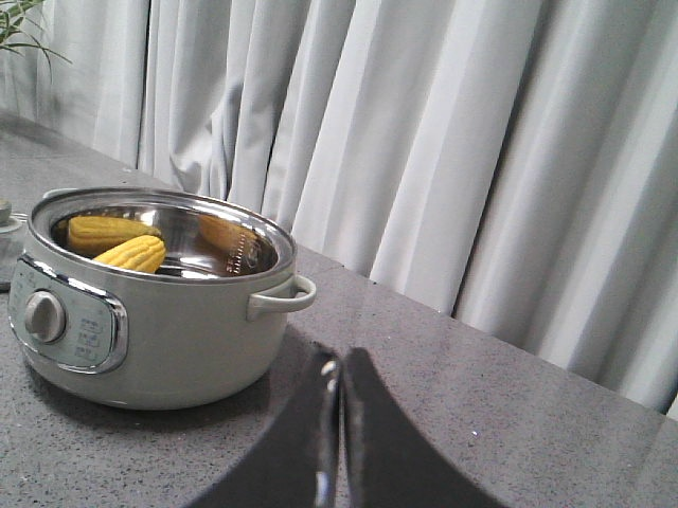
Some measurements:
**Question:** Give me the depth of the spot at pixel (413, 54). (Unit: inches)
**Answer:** The estimated depth of the spot at pixel (413, 54) from the camera is 31.3in.

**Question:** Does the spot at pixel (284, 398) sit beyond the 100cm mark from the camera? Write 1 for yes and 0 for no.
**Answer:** 0

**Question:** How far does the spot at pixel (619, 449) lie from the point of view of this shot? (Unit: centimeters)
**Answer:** The spot at pixel (619, 449) is at a depth of 56.4cm.

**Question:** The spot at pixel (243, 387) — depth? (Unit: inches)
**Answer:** The camera is separated from the spot at pixel (243, 387) by 18.8in.

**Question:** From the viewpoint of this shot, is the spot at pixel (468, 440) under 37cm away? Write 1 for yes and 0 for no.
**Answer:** 0

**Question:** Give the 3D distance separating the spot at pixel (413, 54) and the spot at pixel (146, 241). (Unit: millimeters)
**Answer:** In the real scene, the spot at pixel (413, 54) and the spot at pixel (146, 241) are separated by 491mm, point to point.

